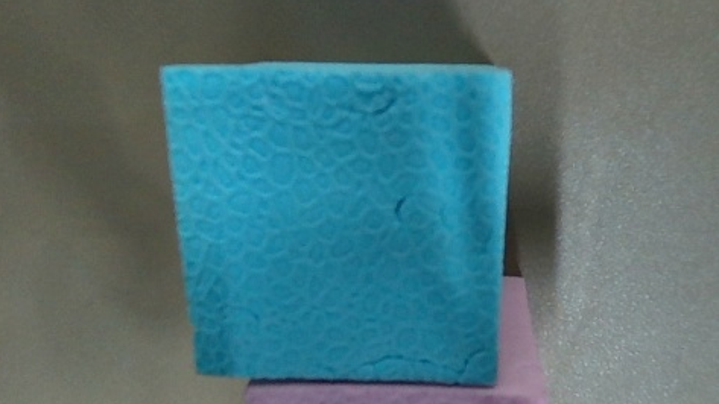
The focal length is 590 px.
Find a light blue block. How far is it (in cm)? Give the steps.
Pixel: (342, 186)
Endpoints: (179, 216), (504, 226)
Size in the image = √((504 - 179)² + (226 - 216)²) = 325 px
True size ≈ 5.9 cm
Depth = focal length · true size / size in the image = 590 · 5.9 / 325 = 10.7 cm
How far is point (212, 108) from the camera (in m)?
0.101
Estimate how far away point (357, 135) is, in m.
0.102
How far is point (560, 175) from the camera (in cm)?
16.5
